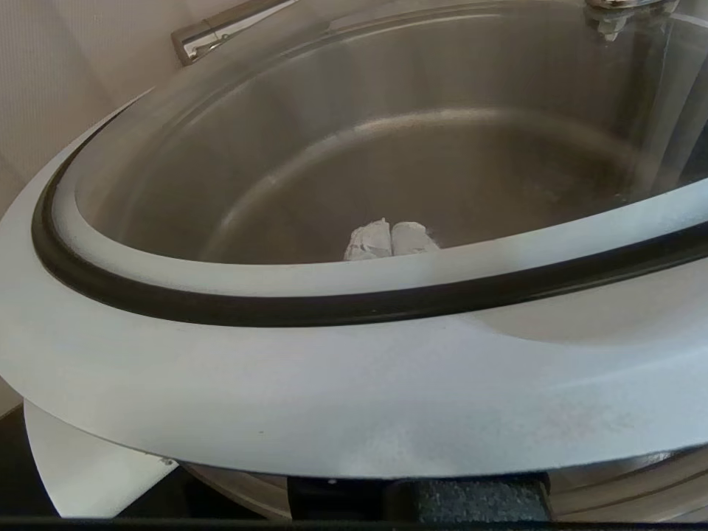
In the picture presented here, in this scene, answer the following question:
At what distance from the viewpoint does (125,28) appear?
1.026ft

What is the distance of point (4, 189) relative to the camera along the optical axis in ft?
1.03

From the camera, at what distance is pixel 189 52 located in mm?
305

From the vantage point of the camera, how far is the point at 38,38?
0.29 m

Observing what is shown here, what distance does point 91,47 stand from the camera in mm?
307

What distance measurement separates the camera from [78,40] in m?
0.30
